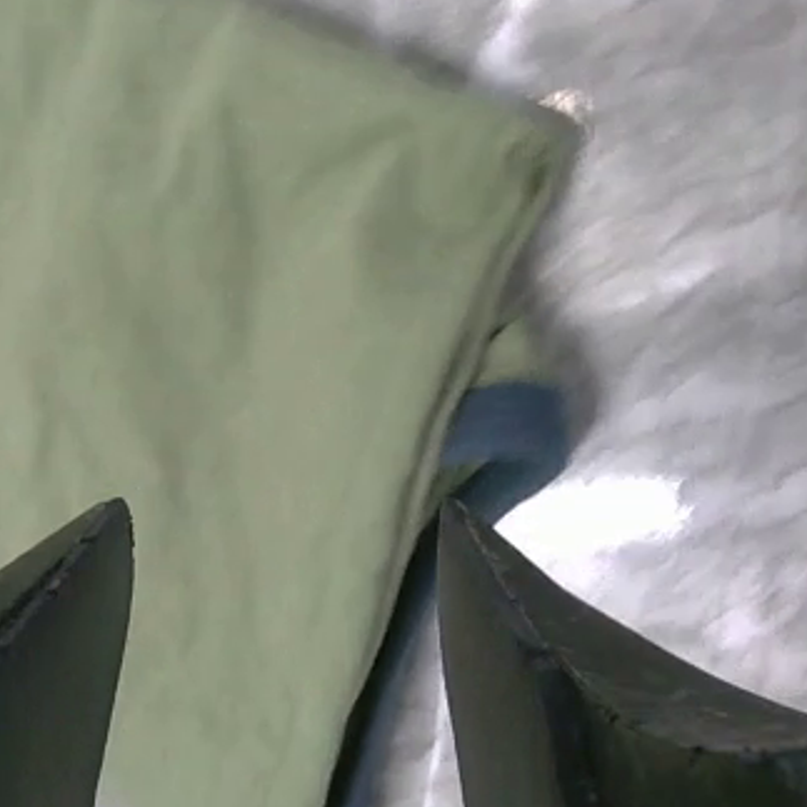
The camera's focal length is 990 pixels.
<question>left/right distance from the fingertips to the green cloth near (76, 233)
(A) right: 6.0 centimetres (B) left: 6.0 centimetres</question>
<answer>(B) left: 6.0 centimetres</answer>
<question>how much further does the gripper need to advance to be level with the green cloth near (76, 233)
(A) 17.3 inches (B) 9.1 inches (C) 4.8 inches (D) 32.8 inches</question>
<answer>(C) 4.8 inches</answer>
